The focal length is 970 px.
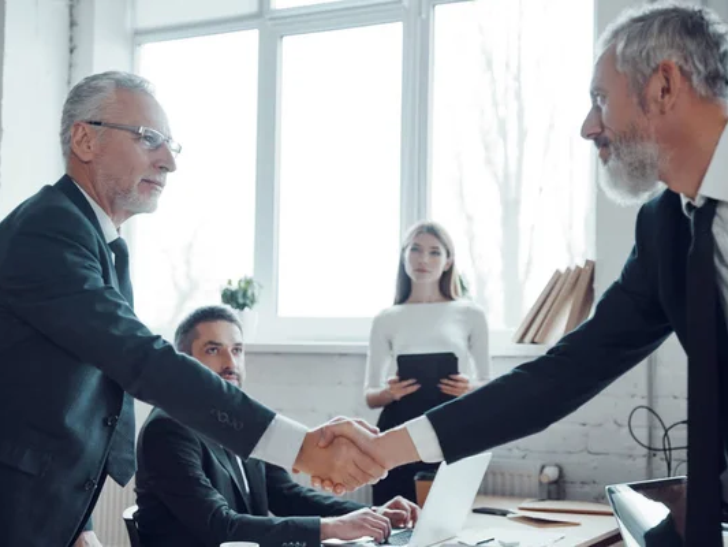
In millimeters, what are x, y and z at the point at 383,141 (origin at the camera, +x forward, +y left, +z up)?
(4551, -90, 621)

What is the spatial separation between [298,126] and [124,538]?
2.10 metres

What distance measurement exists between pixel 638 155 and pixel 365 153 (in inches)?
114

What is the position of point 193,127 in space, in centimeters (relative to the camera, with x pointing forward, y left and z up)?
(502, 89, 76)

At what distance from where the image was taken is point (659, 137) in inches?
67.7

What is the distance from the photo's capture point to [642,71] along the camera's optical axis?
173 centimetres

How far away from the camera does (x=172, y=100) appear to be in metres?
5.07

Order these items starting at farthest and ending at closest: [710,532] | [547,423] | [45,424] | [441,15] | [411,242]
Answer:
[441,15] → [411,242] → [547,423] → [45,424] → [710,532]

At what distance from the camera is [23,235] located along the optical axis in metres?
1.79

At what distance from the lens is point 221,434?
6.15ft

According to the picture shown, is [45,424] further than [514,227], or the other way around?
[514,227]

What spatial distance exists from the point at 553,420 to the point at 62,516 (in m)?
0.99

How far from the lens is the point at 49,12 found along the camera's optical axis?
472 cm

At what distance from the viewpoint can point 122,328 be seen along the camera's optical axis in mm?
1787

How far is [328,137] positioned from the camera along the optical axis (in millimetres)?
4683

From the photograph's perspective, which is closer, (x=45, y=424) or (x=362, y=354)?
(x=45, y=424)

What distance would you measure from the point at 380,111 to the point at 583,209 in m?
1.08

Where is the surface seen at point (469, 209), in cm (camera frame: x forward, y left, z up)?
(436, -48, 29)

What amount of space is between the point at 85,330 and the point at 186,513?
733mm

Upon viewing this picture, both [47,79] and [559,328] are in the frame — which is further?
[47,79]

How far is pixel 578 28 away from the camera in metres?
4.21

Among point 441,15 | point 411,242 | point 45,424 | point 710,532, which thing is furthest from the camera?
point 441,15

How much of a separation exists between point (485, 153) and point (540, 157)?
0.82ft
